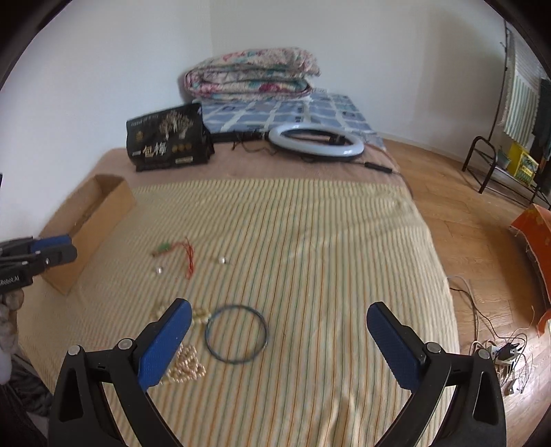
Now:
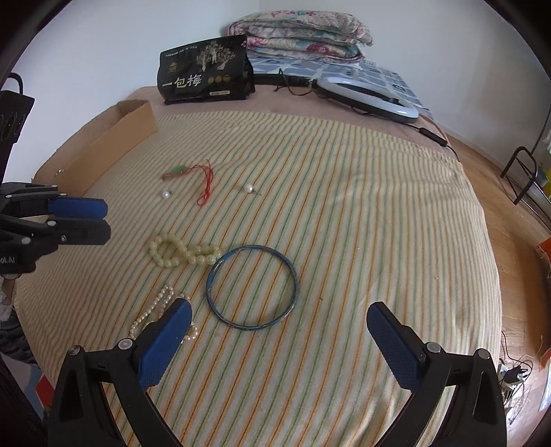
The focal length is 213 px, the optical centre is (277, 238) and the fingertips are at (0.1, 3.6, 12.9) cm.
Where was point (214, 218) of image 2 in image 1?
[201, 287]
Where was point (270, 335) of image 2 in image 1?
[254, 365]
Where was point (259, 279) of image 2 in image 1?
[240, 328]
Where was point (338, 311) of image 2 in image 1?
[297, 342]
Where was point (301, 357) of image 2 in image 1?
[277, 376]
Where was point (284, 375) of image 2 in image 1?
[268, 389]
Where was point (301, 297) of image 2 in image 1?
[271, 336]
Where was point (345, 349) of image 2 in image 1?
[307, 366]
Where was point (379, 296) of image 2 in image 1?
[328, 327]
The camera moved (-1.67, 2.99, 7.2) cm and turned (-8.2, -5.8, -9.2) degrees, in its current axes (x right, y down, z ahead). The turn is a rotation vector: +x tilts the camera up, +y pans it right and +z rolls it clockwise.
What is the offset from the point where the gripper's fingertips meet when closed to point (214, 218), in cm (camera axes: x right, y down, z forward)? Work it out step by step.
Same point in image 1: (201, 287)
Lens distortion: too large to triangulate
Depth by eye ≈ 19.4 cm
Right of the camera ≈ -5.9 cm
Down from the camera ≈ -1.9 cm
From the fingertips = (right, down, depth) − fingertips = (-5.9, -1.9, 19.4) − (0.1, 3.6, 12.9) = (-6.0, -5.5, 6.5) cm
Between the fingers? no
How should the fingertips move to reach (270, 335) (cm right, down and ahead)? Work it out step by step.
Same point in image 1: (254, 365)
Lens distortion: too large to triangulate
Depth by eye ≈ 13.9 cm
Right of the camera ≈ -0.5 cm
Down from the camera ≈ 6.8 cm
From the fingertips = (right, down, depth) − fingertips = (-0.5, 6.8, 13.9) − (0.1, 3.6, 12.9) = (-0.6, 3.2, 1.0) cm
Between the fingers? no
